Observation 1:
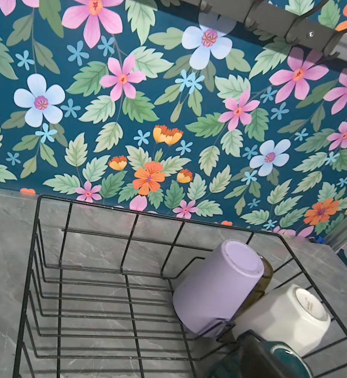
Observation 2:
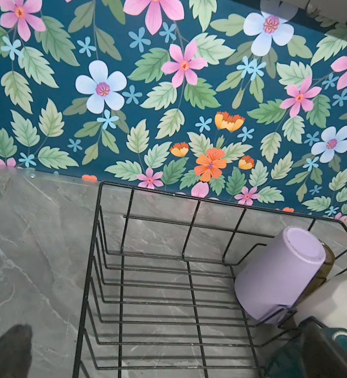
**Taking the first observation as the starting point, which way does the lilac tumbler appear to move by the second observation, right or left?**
right

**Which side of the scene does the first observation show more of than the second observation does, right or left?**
right

